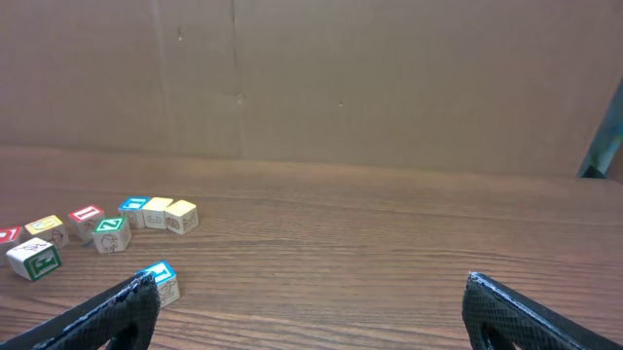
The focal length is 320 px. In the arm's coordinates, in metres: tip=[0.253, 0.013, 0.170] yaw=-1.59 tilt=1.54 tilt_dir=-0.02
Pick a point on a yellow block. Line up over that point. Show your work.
Yellow block: at (44, 224)
Spot straight below the gripper: below the image
Gap right in the image ≈ -0.311 m
Gap up in the image ≈ 0.235 m
Image right, in the arm's axes = (cos(yaw), sin(yaw)) = (cos(-1.59), sin(-1.59)) = (-0.019, -1.000)
Image up, in the arm's axes = (-sin(yaw), cos(yaw)) = (1.000, -0.019)
Move = gap right × image right + gap up × image up = -0.311 × (-0.019, -1.000) + 0.235 × (1.000, -0.019) = (0.241, 0.307) m
New position = tip + move = (0.253, 0.013) + (0.241, 0.307) = (0.494, 0.320) m
Length of the move = √(0.241² + 0.307²) = 0.390 m
Lined up already (within 0.02 m)? 0.390 ≥ 0.02, so no
